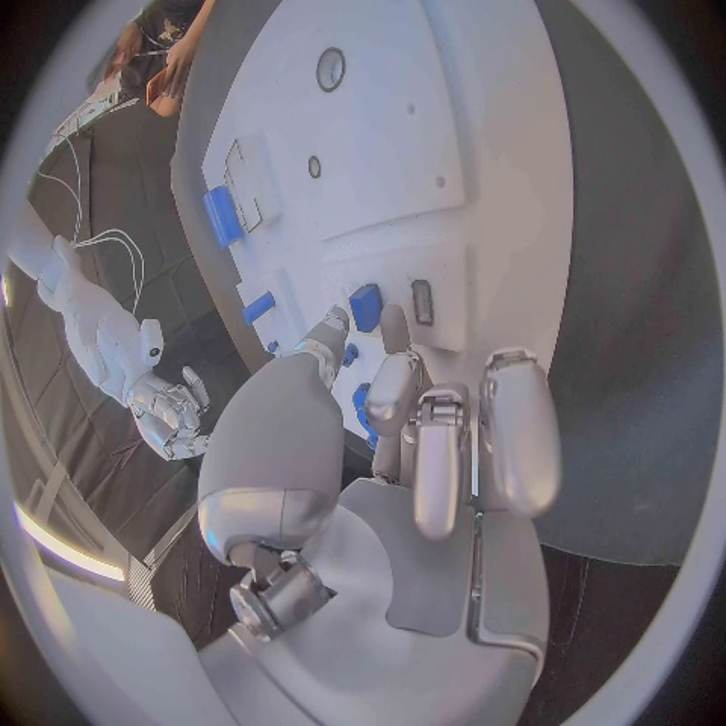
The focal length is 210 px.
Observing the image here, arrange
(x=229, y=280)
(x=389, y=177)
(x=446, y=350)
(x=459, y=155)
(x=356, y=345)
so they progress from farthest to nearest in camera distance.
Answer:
1. (x=229, y=280)
2. (x=356, y=345)
3. (x=446, y=350)
4. (x=389, y=177)
5. (x=459, y=155)

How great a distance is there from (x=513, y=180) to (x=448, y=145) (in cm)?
3.1

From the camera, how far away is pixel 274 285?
206mm

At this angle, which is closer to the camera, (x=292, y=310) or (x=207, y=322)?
(x=292, y=310)

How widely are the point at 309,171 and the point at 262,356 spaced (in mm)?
401

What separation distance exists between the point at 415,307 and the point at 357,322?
37 mm

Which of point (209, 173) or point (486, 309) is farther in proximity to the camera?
point (209, 173)

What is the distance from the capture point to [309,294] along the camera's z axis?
19.3 centimetres

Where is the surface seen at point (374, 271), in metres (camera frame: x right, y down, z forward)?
(0.005, -0.049, 0.127)

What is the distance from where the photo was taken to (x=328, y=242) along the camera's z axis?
14.4 cm

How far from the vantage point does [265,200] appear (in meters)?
0.14

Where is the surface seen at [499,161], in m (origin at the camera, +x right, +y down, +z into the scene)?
(0.057, -0.071, 0.061)

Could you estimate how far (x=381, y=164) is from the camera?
0.09m

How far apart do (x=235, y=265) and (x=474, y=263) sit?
37.1 centimetres

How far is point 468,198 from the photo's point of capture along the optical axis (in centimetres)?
7.8

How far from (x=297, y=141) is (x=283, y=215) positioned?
6.1 centimetres

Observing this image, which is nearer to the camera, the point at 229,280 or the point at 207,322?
the point at 229,280

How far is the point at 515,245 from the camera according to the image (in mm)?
76

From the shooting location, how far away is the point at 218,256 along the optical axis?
33.5 centimetres

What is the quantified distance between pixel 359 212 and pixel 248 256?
204mm

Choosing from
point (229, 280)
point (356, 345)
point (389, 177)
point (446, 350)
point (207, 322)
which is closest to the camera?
point (389, 177)

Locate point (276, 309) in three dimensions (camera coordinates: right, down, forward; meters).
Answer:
(-0.109, -0.055, 0.230)

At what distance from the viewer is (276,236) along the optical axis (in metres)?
0.18
